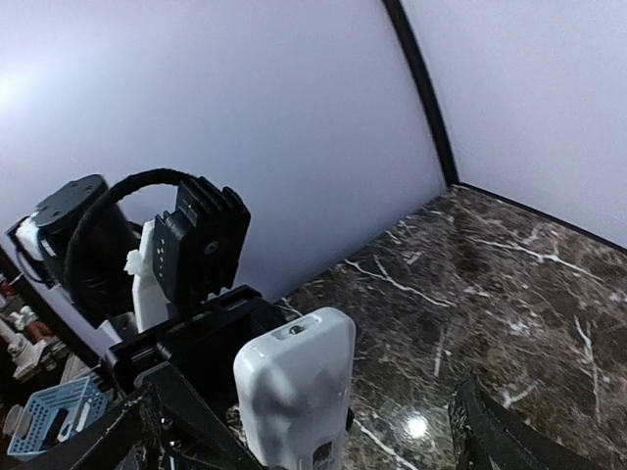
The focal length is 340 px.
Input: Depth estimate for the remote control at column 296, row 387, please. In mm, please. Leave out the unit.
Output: 100
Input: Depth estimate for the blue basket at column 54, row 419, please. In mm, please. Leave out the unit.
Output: 633
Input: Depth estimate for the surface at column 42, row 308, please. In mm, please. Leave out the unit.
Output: 569
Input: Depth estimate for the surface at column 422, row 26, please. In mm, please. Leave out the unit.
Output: 608
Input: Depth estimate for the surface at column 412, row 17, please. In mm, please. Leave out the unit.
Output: 615
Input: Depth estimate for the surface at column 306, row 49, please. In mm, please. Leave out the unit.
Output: 613
